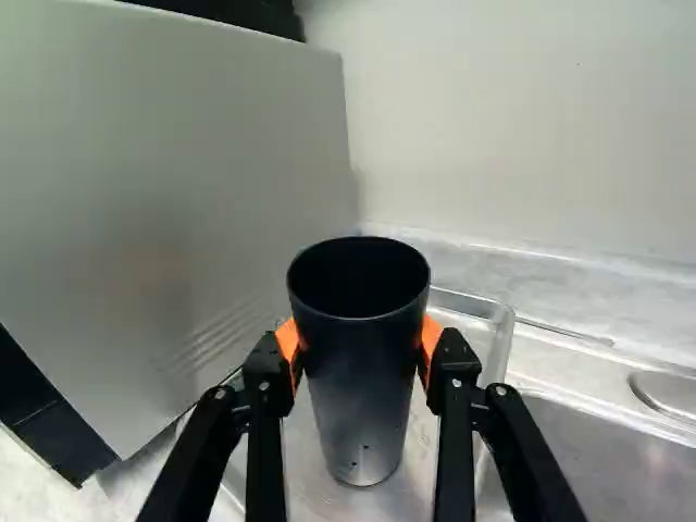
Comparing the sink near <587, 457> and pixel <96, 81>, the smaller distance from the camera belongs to pixel <96, 81>.
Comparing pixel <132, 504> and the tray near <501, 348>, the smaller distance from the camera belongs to pixel <132, 504>.
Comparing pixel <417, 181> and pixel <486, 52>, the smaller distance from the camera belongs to pixel <486, 52>.
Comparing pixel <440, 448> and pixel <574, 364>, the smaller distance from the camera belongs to pixel <440, 448>.
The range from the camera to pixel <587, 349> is 29.4 centimetres.
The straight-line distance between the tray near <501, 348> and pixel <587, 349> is 10.5 centimetres.
